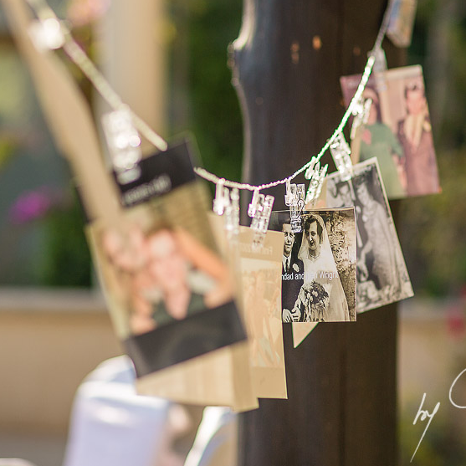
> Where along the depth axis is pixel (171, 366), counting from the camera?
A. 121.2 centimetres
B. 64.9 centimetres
A
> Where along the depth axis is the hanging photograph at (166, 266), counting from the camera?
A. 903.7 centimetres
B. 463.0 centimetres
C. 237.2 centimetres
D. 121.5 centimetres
D
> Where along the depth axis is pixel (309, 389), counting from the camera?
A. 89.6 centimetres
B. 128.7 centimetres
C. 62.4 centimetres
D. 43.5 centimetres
B
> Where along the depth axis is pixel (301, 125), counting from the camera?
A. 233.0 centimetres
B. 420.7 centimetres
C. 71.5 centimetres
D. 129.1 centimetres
D
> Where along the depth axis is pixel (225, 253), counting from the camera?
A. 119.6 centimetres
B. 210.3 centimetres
A
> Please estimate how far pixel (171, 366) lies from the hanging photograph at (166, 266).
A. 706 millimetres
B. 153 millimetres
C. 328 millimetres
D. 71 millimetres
D
